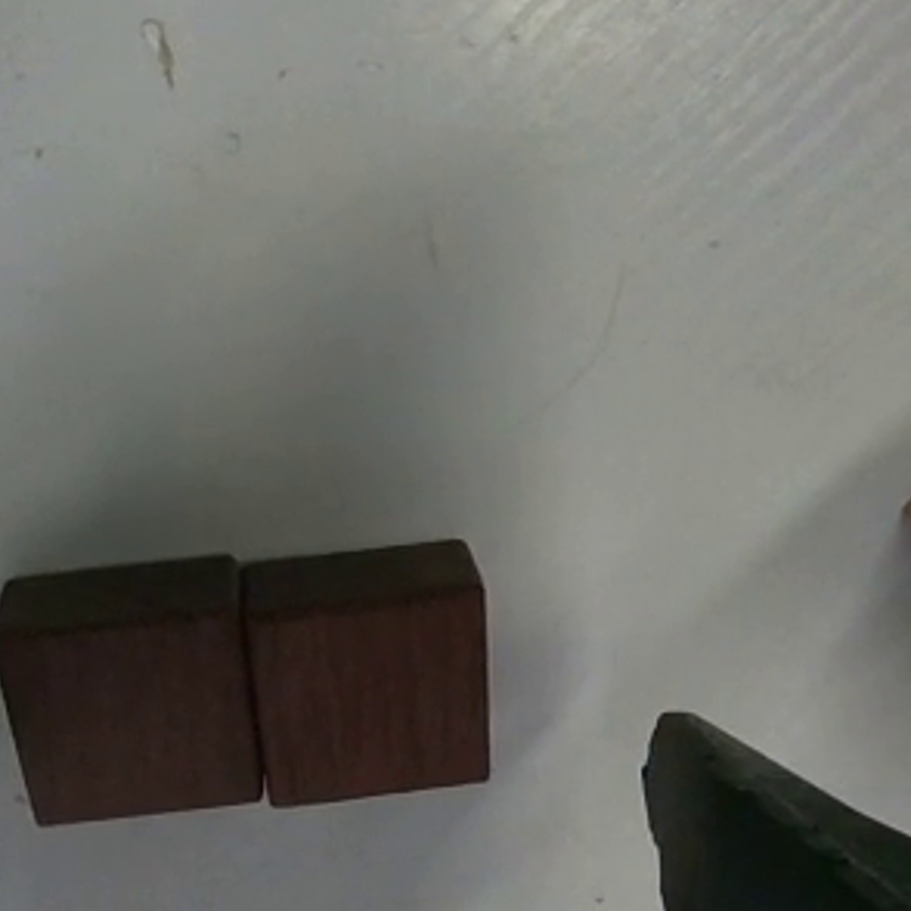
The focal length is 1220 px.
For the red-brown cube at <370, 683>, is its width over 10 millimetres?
yep

